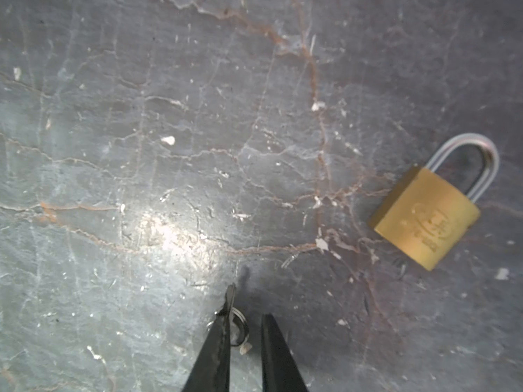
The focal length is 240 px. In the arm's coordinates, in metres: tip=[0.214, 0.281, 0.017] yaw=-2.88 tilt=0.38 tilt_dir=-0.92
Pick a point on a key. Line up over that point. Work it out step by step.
Key: at (240, 331)
Spot straight below the gripper: (245, 322)
Offset right in the image: about -0.003 m
Offset up in the image: about -0.004 m
Image right, in the arm's axes = (cos(yaw), sin(yaw)) = (cos(-2.88), sin(-2.88)) = (-0.966, -0.259)
Image up, in the arm's axes = (-sin(yaw), cos(yaw)) = (0.259, -0.966)
Move = offset right * image right + offset up * image up = -0.003 * (-0.966, -0.259) + (-0.004) * (0.259, -0.966) = (0.002, 0.005) m
Target = tip + move = (0.214, 0.281) + (0.002, 0.005) = (0.216, 0.286) m
Length of the move = sqrt(0.002^2 + 0.005^2) = 0.005 m
Lined up to begin with (within 0.02 m)? 0.005 < 0.02, so yes
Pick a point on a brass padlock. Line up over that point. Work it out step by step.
Brass padlock: at (425, 216)
Spot straight below the gripper: (245, 322)
Offset right in the image: about 0.060 m
Offset up in the image: about 0.047 m
Image right, in the arm's axes = (cos(yaw), sin(yaw)) = (cos(-2.88), sin(-2.88)) = (-0.966, -0.259)
Image up, in the arm's axes = (-sin(yaw), cos(yaw)) = (0.259, -0.966)
Move = offset right * image right + offset up * image up = 0.060 * (-0.966, -0.259) + 0.047 * (0.259, -0.966) = (-0.046, -0.061) m
Target = tip + move = (0.214, 0.281) + (-0.046, -0.061) = (0.168, 0.220) m
Length of the move = sqrt((-0.046)^2 + (-0.061)^2) = 0.076 m
Lined up to begin with (within 0.02 m)? 0.076 >= 0.02, so no
